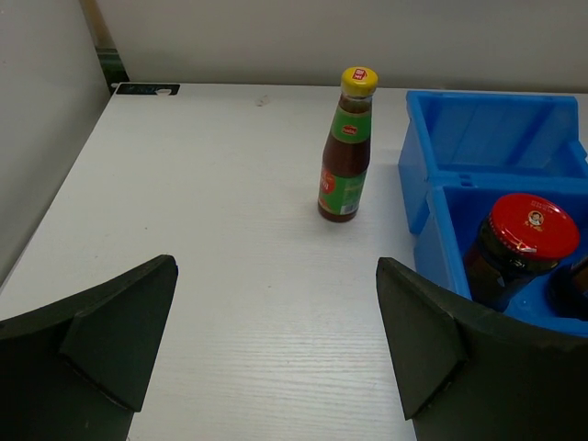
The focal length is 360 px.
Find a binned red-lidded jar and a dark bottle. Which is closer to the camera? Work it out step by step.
Binned red-lidded jar: at (525, 236), depth ≈ 27.8 cm
Dark bottle: at (345, 153), depth ≈ 37.4 cm
Depths: 27.8 < 37.4
Closer to the camera: binned red-lidded jar
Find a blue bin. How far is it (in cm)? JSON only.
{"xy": [476, 147], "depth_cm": 49.2}
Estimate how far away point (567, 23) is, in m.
0.558
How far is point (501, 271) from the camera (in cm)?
30.3
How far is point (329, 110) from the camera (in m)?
0.601
